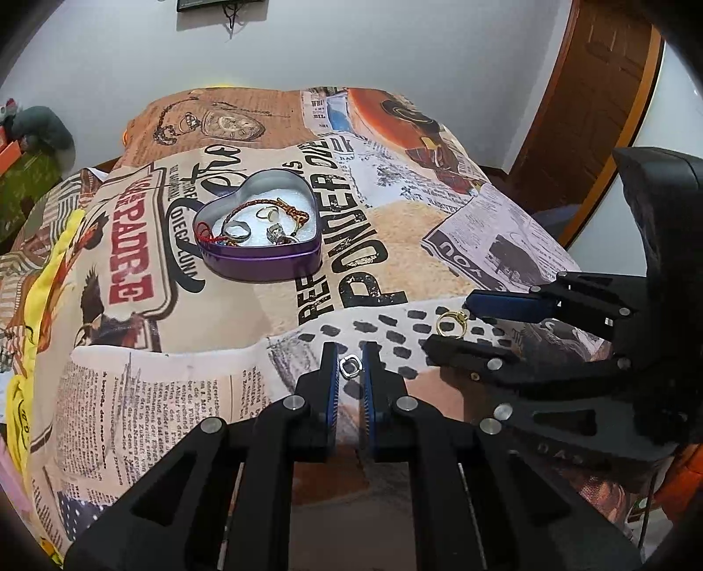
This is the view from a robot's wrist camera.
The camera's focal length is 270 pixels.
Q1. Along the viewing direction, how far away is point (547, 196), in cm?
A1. About 150.6 centimetres.

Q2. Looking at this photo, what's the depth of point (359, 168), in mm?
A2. It's about 316 millimetres away.

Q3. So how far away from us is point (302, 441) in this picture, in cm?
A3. Around 6.7 centimetres.

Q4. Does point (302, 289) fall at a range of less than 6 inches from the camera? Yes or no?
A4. no

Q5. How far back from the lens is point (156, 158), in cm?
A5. Roughly 31.3 centimetres from the viewpoint.

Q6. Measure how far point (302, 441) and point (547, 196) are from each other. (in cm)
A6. I'd say 213.6 centimetres.

